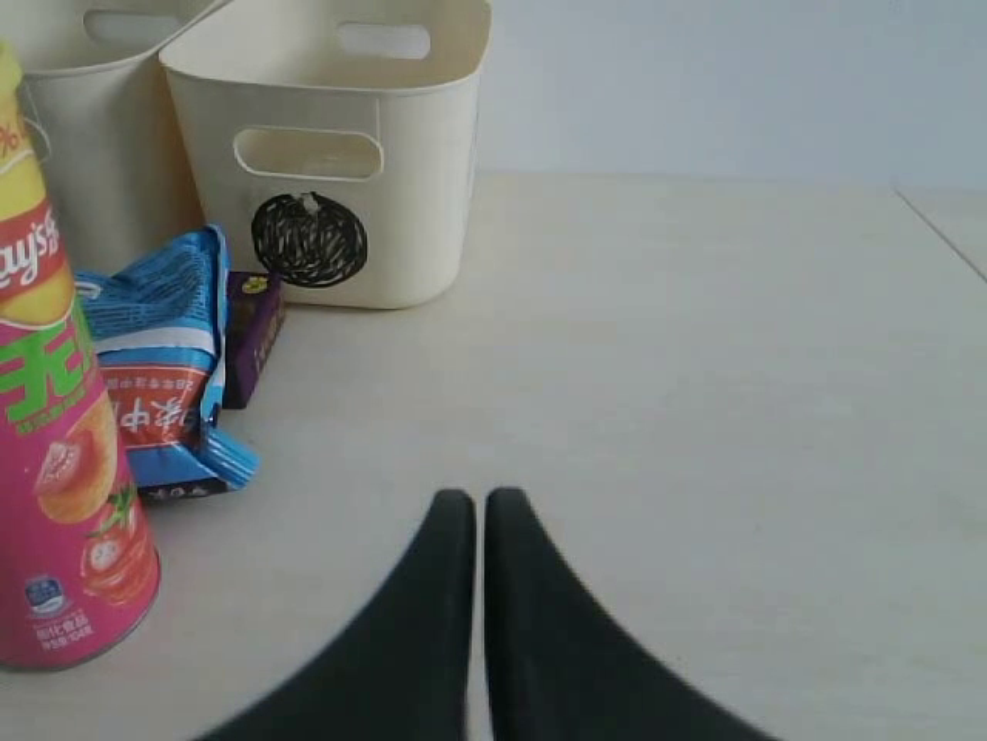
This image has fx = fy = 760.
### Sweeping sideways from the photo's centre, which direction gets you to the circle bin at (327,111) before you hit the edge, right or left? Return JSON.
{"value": "left"}

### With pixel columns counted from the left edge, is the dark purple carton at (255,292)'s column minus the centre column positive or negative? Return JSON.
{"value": "negative"}

